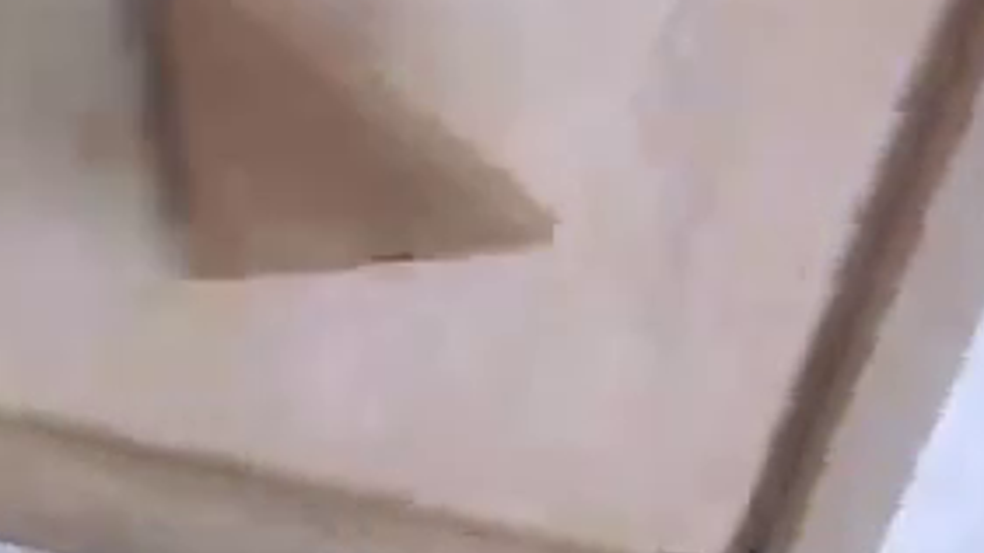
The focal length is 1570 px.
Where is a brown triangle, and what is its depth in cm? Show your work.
Pixel: (299, 166)
Edge pixels: (228, 279), (370, 79)
Apparent span = √((370 − 228)² + (279 − 79)²) = 245 px
Actual span ≈ 2.5 cm
Distance from the camera = focal length × actual span / apparent span = 1570 × 2.5 / 245 = 16.0 cm
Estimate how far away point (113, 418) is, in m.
0.167
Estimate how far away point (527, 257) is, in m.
0.161
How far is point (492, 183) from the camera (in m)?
0.158
